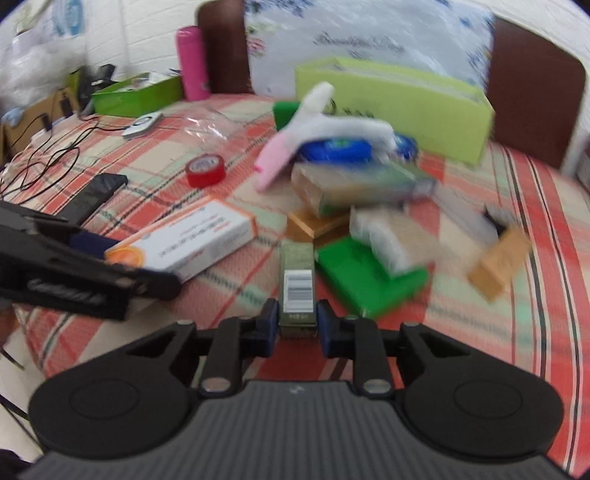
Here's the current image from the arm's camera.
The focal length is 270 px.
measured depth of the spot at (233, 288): 18.8 centimetres
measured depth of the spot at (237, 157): 33.2 centimetres
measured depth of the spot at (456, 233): 22.5 centimetres
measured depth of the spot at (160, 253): 17.7 centimetres
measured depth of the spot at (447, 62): 34.6 centimetres
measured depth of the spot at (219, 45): 51.4 centimetres
